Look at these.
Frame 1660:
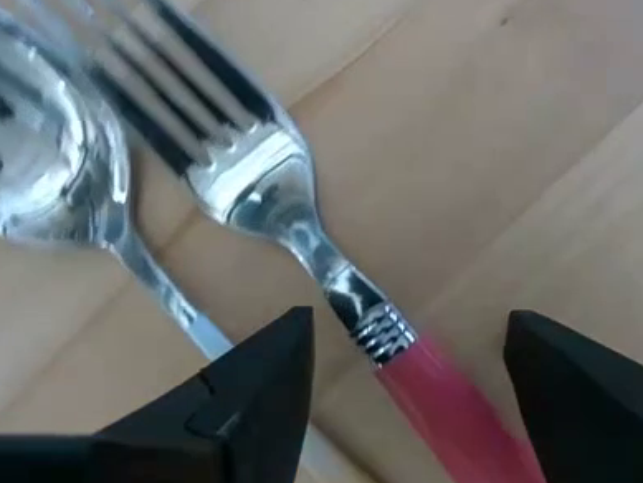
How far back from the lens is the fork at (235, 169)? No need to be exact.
4 inches.
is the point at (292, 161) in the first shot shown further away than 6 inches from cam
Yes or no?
No.
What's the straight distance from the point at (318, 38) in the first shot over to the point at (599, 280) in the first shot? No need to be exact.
3 inches.
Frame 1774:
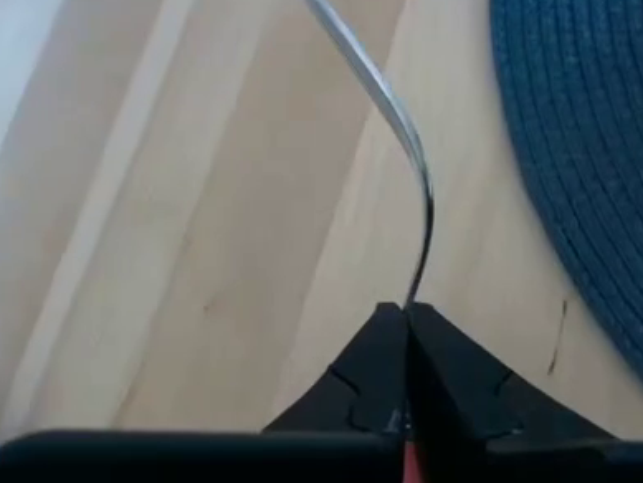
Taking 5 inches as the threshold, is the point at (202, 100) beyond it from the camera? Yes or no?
Yes.
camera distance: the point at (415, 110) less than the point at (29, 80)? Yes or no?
Yes.
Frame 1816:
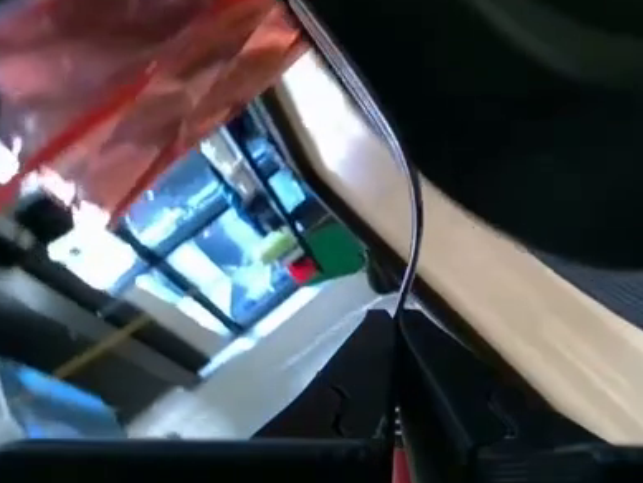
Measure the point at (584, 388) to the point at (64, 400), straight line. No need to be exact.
170 inches.
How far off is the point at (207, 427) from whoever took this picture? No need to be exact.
182 inches.
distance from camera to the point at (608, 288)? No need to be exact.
10 inches.
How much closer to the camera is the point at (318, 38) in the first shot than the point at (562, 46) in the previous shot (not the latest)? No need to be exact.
2 inches.
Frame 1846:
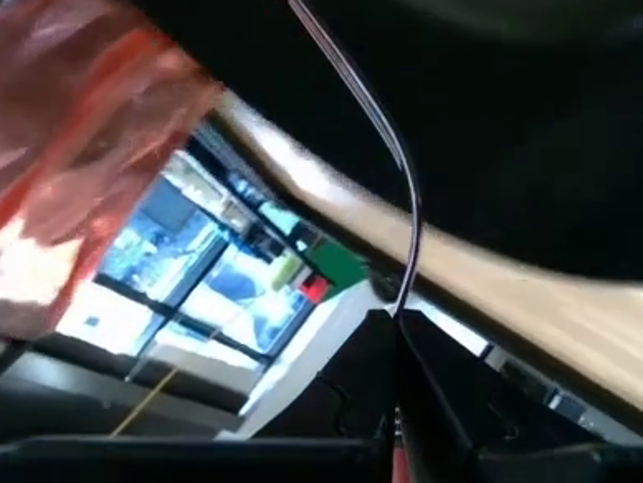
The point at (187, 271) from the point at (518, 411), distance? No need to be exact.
174 inches.
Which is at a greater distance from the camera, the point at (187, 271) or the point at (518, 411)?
The point at (187, 271).
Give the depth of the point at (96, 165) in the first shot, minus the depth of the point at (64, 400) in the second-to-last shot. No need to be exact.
-153 inches.
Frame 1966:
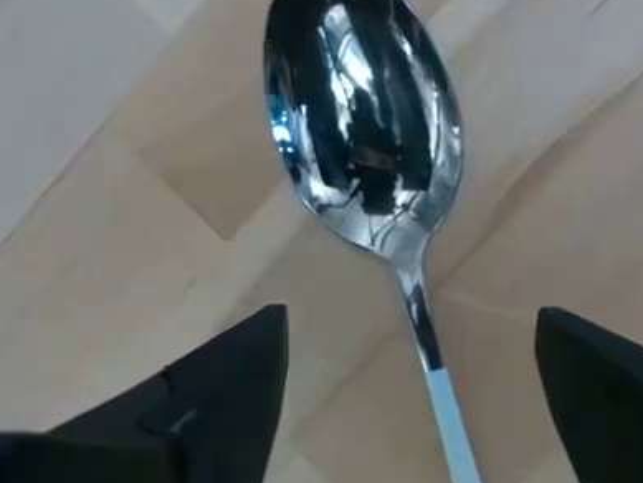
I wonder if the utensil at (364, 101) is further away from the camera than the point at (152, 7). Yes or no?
No.
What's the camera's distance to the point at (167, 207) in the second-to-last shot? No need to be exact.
127 inches.
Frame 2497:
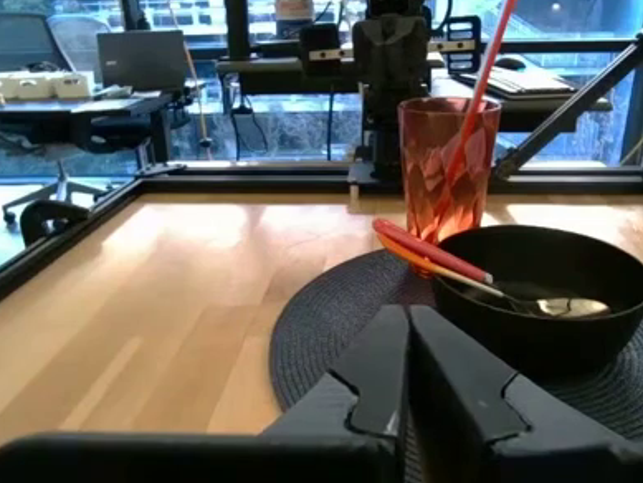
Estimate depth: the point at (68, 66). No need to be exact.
107 inches.
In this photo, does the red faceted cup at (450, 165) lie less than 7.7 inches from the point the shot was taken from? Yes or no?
No.
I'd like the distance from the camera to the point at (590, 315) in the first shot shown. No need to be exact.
4 inches.
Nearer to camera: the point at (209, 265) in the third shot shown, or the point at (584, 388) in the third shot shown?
The point at (584, 388) in the third shot shown.
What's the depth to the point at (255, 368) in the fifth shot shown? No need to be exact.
3 inches.
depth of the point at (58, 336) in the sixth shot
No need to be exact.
17 inches.
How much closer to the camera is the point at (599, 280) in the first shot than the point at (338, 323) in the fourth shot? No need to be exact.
208 inches.
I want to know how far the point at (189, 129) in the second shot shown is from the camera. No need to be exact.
8 inches.
